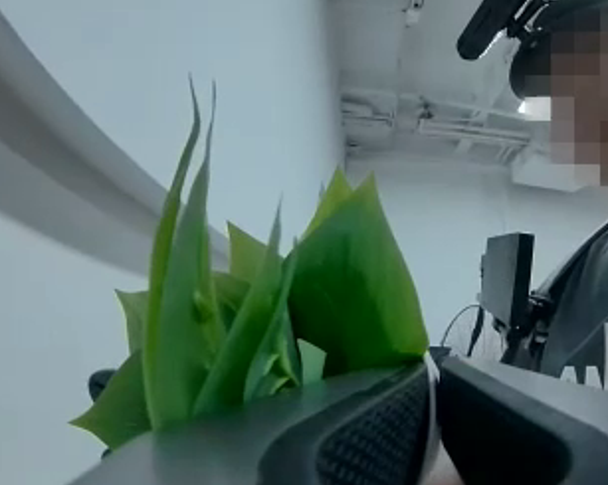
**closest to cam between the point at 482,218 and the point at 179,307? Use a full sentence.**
Out of the point at 482,218 and the point at 179,307, closest to the camera is the point at 179,307.

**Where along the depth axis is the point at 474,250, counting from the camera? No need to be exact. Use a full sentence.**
The distance from the camera to the point at 474,250 is 2361 mm.

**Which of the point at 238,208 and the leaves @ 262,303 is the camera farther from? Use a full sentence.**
Comparing the point at 238,208 with the leaves @ 262,303, the object at greater depth is the point at 238,208.

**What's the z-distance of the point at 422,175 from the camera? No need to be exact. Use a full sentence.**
The camera sees the point at 422,175 at a depth of 2668 mm.

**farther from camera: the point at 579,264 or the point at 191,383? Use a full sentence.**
Of the point at 579,264 and the point at 191,383, the one sitting further away is the point at 579,264.

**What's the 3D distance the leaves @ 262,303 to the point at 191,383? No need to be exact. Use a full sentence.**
A straight line from the leaves @ 262,303 to the point at 191,383 would be 38 mm long.

